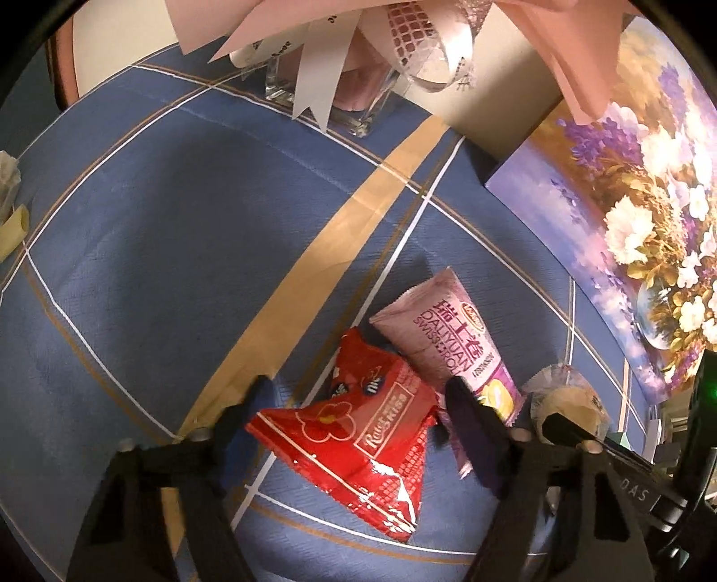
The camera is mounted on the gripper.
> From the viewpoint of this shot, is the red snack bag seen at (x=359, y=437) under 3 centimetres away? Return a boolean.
False
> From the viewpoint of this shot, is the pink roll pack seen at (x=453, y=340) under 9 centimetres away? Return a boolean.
False
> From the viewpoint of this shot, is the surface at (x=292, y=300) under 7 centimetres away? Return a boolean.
False
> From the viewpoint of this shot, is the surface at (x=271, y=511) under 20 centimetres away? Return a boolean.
True
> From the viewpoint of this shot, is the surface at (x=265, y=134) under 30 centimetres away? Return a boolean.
True
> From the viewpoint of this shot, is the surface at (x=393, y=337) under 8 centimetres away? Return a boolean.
False
